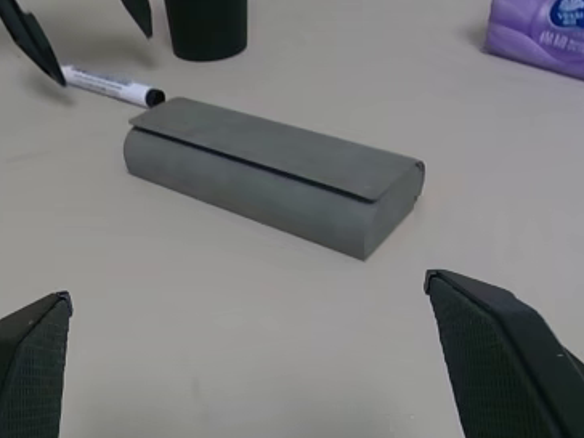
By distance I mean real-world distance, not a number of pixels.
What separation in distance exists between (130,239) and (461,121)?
0.22 meters

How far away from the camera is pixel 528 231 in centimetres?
31.9

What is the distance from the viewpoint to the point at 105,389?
0.24 metres

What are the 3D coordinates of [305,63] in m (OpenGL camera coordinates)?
(0.009, 0.117, -0.497)

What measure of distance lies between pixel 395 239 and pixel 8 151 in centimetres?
25.4

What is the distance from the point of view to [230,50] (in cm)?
51.0

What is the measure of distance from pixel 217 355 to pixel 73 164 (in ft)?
0.62

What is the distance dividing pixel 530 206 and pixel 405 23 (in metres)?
0.27

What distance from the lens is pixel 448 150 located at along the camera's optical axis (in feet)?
1.26

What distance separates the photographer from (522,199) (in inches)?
13.43

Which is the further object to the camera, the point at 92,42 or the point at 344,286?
the point at 92,42

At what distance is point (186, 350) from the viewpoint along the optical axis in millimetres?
254

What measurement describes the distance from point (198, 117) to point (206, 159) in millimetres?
35

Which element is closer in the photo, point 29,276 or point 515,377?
point 515,377

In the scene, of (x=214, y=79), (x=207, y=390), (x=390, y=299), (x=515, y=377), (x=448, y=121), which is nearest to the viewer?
(x=515, y=377)

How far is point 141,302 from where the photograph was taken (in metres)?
0.28

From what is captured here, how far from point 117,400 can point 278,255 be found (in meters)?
0.11

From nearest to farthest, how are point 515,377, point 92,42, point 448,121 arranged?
point 515,377 → point 448,121 → point 92,42

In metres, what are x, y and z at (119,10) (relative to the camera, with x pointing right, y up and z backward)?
(-0.172, 0.208, -0.628)

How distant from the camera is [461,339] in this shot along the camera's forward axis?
117mm

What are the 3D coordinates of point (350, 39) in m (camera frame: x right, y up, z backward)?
(0.045, 0.144, -0.533)

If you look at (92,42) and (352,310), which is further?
(92,42)

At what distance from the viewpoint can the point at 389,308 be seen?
0.900ft
